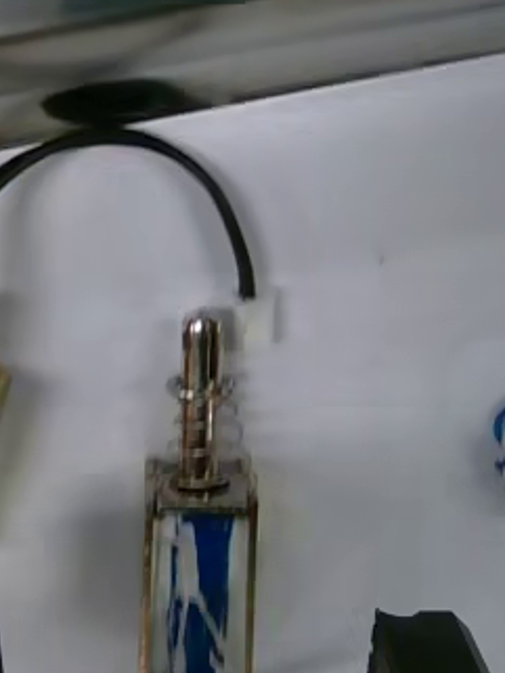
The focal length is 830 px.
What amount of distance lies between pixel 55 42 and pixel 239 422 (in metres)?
0.065

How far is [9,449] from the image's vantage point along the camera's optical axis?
4.79 inches

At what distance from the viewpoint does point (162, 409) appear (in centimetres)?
12.2

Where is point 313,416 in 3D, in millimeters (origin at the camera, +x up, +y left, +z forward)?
(-12, -9, 125)

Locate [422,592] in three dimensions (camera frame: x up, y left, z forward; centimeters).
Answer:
(-4.0, -2.7, 13.8)

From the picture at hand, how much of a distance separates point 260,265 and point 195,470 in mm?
30

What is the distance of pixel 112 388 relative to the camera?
120mm

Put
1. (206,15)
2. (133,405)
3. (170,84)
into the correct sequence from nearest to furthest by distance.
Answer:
(206,15), (170,84), (133,405)

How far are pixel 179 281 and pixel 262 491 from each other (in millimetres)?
36

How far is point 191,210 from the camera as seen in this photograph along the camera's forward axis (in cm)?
11.2

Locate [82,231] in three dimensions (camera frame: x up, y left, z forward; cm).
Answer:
(1.4, 2.3, 11.2)

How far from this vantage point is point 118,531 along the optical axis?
128 millimetres

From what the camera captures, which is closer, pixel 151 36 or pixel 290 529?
pixel 151 36

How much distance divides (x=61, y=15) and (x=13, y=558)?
0.086 meters

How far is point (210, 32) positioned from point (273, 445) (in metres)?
0.065

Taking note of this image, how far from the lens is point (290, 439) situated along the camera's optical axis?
12.6 cm

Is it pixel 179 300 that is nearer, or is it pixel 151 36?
pixel 151 36

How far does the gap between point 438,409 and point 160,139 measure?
0.189 feet

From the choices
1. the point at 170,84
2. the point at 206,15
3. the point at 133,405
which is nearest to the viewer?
the point at 206,15

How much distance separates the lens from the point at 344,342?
122 mm

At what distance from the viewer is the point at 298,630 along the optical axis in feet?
0.452

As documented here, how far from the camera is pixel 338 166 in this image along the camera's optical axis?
0.370 feet

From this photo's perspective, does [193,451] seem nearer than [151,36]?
No
